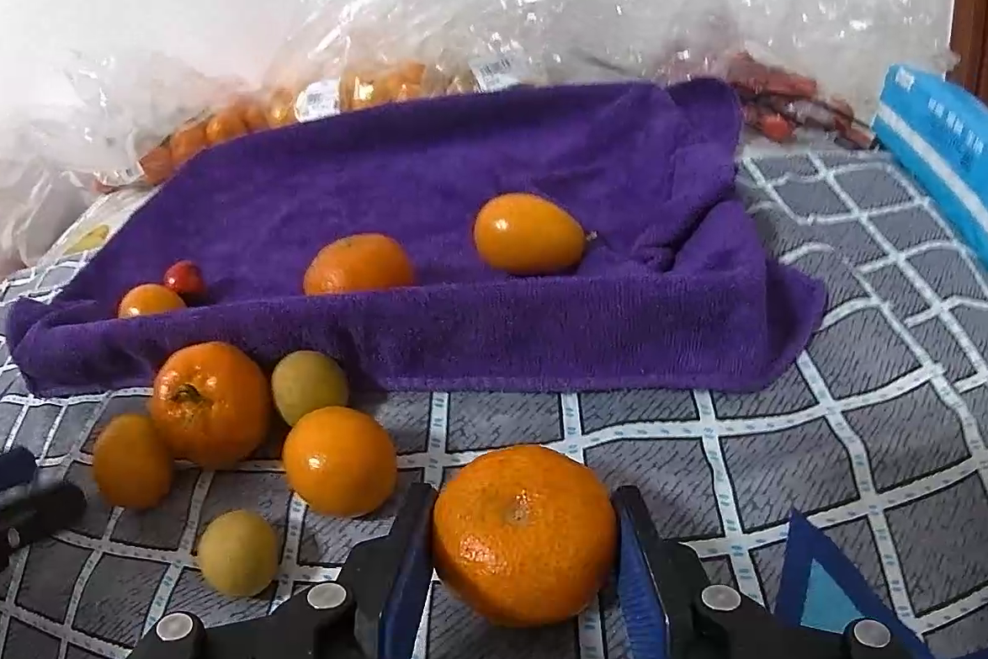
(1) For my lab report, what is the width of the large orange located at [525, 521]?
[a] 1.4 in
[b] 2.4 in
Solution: [a]
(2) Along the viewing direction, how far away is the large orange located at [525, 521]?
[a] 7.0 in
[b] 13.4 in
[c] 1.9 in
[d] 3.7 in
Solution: [d]
